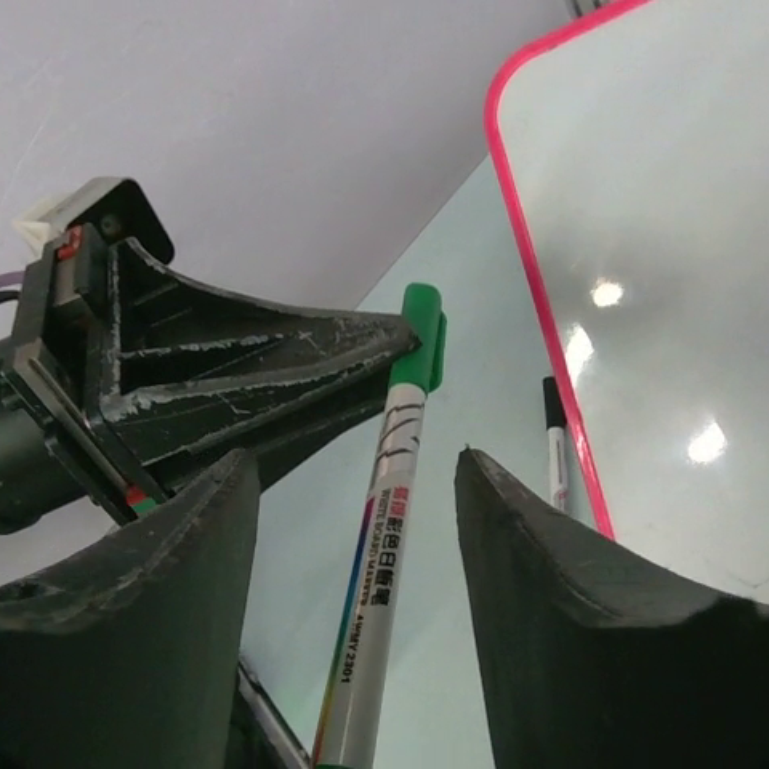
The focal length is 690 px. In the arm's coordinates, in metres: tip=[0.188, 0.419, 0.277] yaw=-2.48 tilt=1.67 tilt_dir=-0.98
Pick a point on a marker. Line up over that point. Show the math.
Marker: pixel (351, 708)
Going straight down, the gripper lands at: (384, 491)
Offset right in the image ≈ -0.005 m
Offset up in the image ≈ -0.048 m
Image right, in the arm's axes = (cos(yaw), sin(yaw)) = (cos(-2.48), sin(-2.48)) = (-0.789, -0.614)
Image up, in the arm's axes = (-sin(yaw), cos(yaw)) = (0.614, -0.789)
Move = offset right × image right + offset up × image up = -0.005 × (-0.789, -0.614) + (-0.048) × (0.614, -0.789) = (-0.026, 0.041) m
Target = tip + move = (0.188, 0.419) + (-0.026, 0.041) = (0.162, 0.460) m
Length of the move = √((-0.026)² + 0.041²) = 0.049 m
Already lined up (within 0.02 m)? 0.049 ≥ 0.02, so no
